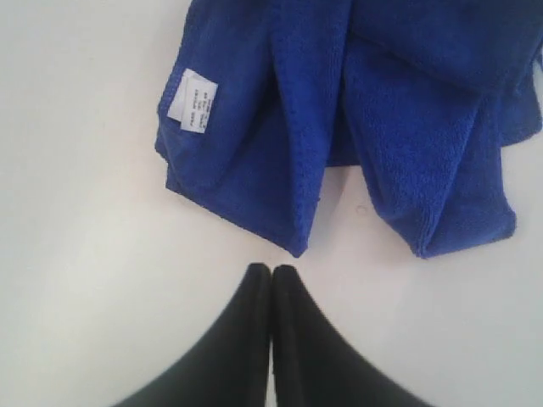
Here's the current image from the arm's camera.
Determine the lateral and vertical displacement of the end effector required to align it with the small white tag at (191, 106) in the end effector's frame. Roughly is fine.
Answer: It's 4cm to the left and 4cm up in the gripper's frame.
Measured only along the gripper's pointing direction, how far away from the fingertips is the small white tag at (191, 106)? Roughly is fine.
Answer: 10cm more.
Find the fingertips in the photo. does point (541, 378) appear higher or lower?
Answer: Point (541, 378) is lower in the photo.
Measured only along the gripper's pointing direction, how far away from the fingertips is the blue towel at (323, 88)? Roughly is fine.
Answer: 10cm more.
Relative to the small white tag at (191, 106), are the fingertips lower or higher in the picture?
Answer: In the picture, the fingertips appear lower than the small white tag at (191, 106).
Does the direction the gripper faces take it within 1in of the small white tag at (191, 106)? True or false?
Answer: false
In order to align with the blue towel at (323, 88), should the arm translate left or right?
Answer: Pretty sure it's right.
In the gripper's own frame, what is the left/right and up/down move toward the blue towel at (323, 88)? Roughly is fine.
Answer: In the gripper's own frame, pointing the fingers straight at the blue towel at (323, 88) calls for a shift of 3cm to the right and 5cm up.
